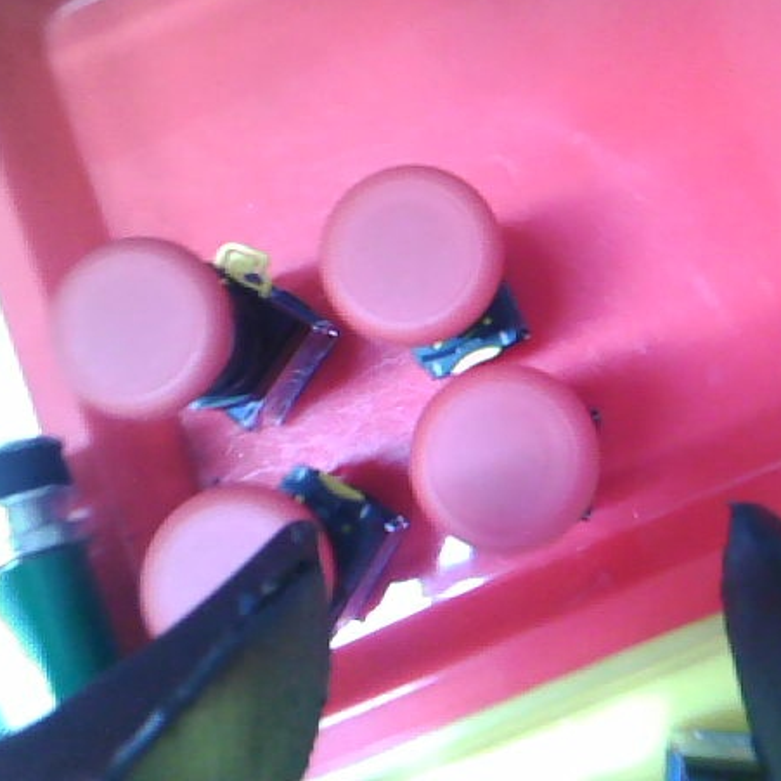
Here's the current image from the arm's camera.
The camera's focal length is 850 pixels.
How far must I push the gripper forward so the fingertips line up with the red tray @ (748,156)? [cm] 15.6 centimeters
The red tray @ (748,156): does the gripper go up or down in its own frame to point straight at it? up
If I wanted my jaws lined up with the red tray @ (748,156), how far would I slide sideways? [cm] right by 6.4 centimeters
